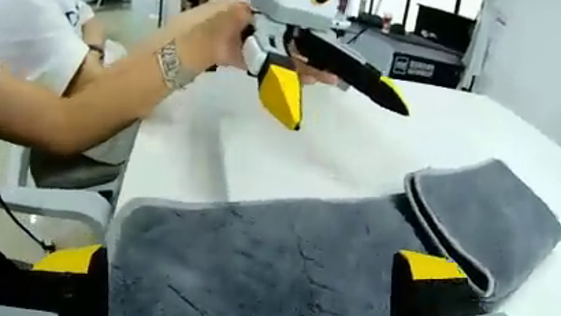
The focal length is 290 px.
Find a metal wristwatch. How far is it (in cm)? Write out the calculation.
Location: (177, 75)
Opposite edges: (161, 47), (184, 86)
Apparent span = sqrt((184 - 161)**2 + (86 - 47)**2) = 45 px
Actual span ~ 5.4 cm
Depth = focal length * actual span / apparent span = 290 * 5.4 / 45 = 34.8 cm
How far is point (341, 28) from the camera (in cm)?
59.0
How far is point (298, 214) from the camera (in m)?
0.236
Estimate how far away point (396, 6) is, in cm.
386.7
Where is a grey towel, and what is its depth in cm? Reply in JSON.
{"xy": [480, 215], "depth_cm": 21.0}
